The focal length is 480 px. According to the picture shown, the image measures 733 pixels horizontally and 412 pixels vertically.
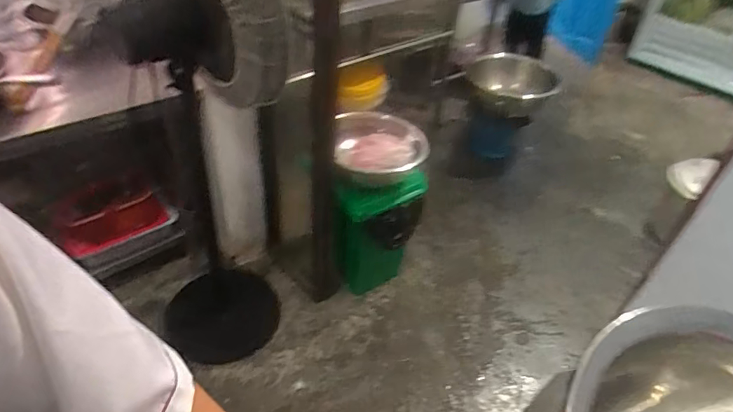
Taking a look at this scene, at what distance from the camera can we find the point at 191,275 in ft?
5.493

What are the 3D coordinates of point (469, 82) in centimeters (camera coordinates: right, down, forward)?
(51.9, -62.5, 242.3)

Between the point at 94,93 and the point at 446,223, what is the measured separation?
137.4cm

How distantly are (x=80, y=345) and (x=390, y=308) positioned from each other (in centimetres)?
148.5

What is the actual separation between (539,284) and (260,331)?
3.461 ft

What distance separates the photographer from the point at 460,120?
2.614m

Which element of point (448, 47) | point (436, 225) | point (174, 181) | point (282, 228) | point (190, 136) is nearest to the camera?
point (190, 136)

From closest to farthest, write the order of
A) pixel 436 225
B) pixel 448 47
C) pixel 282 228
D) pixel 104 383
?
pixel 104 383 → pixel 282 228 → pixel 436 225 → pixel 448 47

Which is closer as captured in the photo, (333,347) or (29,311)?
(29,311)

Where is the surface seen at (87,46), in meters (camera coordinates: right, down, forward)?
(-0.772, -0.441, 1.326)

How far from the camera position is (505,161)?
2433mm

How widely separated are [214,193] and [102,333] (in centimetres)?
132.1

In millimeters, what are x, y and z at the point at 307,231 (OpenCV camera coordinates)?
(-219, 96, 1795)

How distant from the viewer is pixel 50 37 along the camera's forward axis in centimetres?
130.0

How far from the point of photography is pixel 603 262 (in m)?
1.880

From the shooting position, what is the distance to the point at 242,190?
1604mm

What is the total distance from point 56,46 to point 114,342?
1417mm

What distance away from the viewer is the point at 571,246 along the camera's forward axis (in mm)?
1981

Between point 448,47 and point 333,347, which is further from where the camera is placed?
point 448,47

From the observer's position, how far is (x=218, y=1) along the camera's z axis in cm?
88.0

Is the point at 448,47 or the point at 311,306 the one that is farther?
the point at 448,47

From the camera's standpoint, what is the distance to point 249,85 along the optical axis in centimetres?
100.8

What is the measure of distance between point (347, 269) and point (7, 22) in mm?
1377
